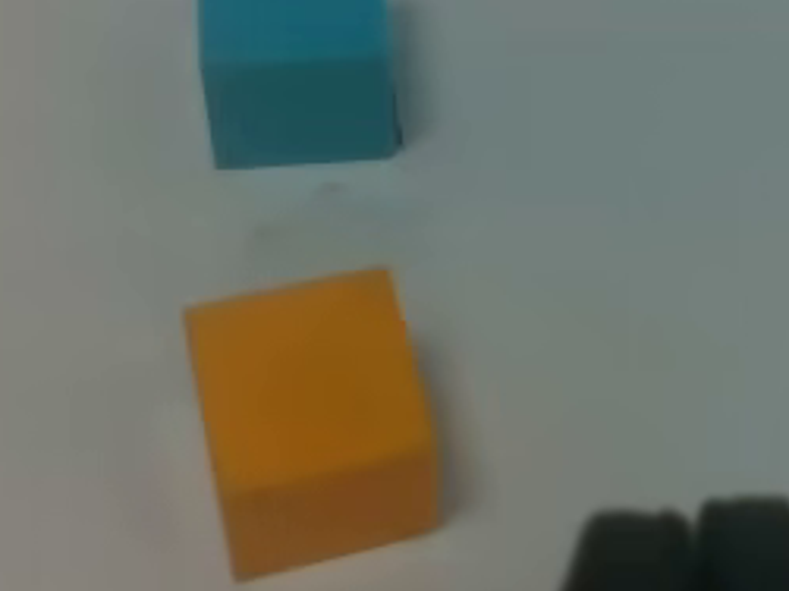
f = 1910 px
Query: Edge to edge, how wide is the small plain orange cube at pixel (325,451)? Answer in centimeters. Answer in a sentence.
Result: The small plain orange cube at pixel (325,451) has a width of 4.0 cm.
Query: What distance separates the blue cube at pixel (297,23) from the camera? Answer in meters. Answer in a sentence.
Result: The distance from the camera to the blue cube at pixel (297,23) is 0.414 m.
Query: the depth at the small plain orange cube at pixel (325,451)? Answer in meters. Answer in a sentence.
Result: The small plain orange cube at pixel (325,451) appears at a camera distance of 0.351 m.
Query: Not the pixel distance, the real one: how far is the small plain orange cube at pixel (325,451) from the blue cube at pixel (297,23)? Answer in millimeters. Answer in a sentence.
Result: Measured in 3D, the distance from the small plain orange cube at pixel (325,451) to the blue cube at pixel (297,23) is 105 mm.
